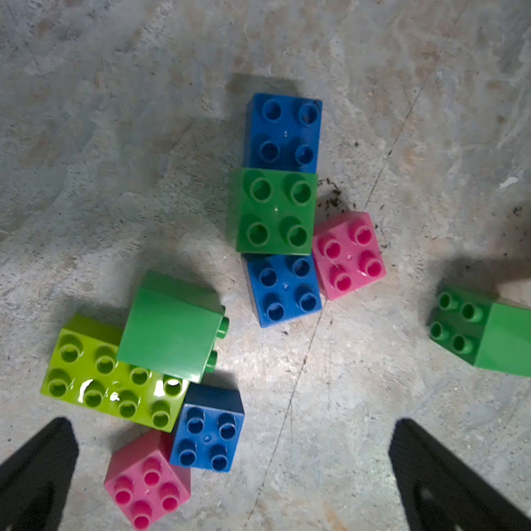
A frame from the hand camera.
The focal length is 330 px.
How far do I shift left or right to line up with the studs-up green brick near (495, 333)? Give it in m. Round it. Right: 0.13 m.
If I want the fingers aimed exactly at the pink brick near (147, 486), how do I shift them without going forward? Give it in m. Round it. Left: 0.04 m and down: 0.08 m.
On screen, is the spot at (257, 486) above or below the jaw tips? Below.
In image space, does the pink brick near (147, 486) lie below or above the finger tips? Below.
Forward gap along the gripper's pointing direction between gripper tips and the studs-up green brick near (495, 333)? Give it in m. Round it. About 0.07 m.
